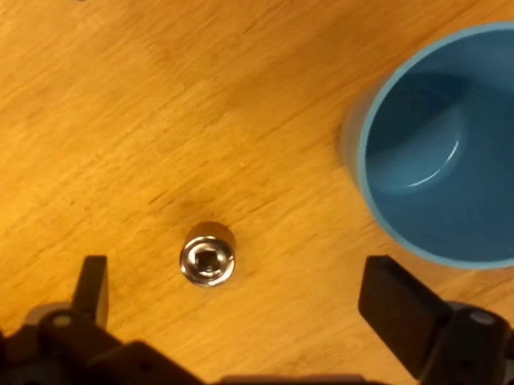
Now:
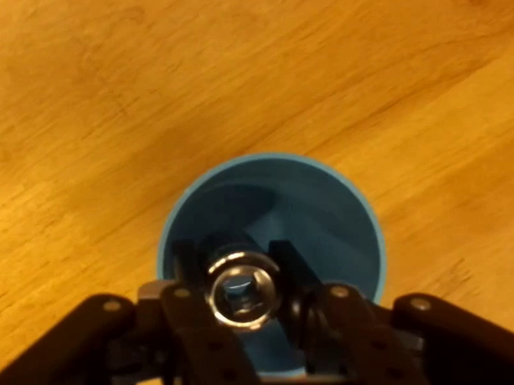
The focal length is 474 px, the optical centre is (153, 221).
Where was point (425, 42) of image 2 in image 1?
out of view
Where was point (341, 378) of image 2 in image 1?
on the gripper
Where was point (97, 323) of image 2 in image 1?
on the gripper
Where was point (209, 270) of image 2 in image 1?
moved
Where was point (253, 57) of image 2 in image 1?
out of view
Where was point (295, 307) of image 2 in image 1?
on the gripper
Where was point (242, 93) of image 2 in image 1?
out of view
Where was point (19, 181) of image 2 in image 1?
[180, 80]
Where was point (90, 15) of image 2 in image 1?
out of view
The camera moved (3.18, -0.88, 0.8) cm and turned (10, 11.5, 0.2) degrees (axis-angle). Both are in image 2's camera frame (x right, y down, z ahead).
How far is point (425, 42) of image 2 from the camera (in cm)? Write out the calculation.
Same point in image 1: out of view, so can't triangulate
Depth by eye ≈ 24.1 cm
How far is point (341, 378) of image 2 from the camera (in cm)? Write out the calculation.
Same point in image 1: it moves with the camera, so can't triangulate
Depth by eye ≈ 10.2 cm
